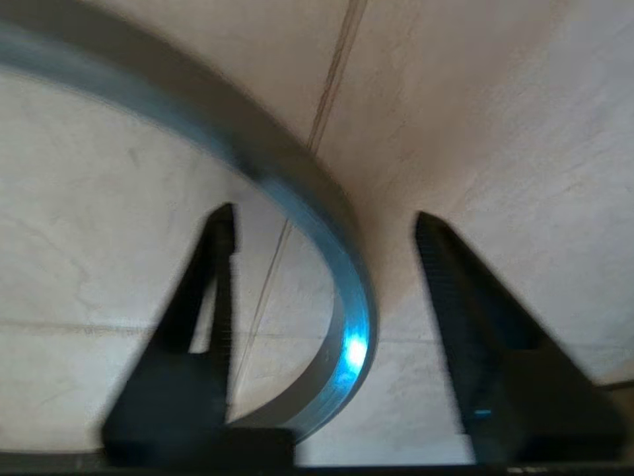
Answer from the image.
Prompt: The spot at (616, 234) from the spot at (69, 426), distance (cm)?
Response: They're about 26 cm apart.

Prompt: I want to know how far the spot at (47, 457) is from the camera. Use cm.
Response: Somewhere near 21 cm.

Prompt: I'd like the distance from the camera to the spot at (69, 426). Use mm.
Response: Depth: 204 mm.

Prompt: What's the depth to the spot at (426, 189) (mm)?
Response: Depth: 140 mm.

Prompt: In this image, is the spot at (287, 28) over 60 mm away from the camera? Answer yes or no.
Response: Yes

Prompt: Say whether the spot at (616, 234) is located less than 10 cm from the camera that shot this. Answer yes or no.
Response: No

